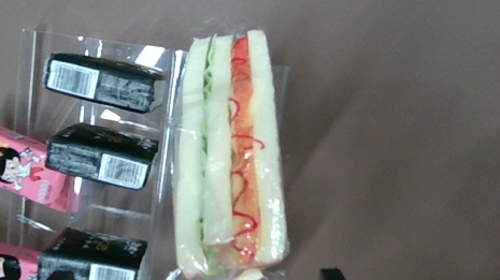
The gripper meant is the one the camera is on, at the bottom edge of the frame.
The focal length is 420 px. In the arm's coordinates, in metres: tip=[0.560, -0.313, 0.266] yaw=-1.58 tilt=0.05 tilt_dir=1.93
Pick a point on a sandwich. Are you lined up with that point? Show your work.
Sandwich: pixel (230, 227)
Where the gripper would land: (208, 243)
Error right in the picture ≈ 0.010 m
Error up in the picture ≈ 0.005 m
Picture right, in the arm's axes = (cos(yaw), sin(yaw)) = (cos(-1.58), sin(-1.58)) = (-0.009, -1.000)
Picture up, in the arm's axes = (-sin(yaw), cos(yaw)) = (1.000, -0.009)
Move = error right * picture right + error up * picture up = 0.010 * (-0.009, -1.000) + 0.005 * (1.000, -0.009) = (0.005, -0.010) m
Goal = tip + move = (0.560, -0.313) + (0.005, -0.010) = (0.565, -0.323) m
Length of the move = sqrt(0.005^2 + (-0.010)^2) = 0.011 m
Lined up (within 0.02 m)? 0.011 < 0.02, so yes
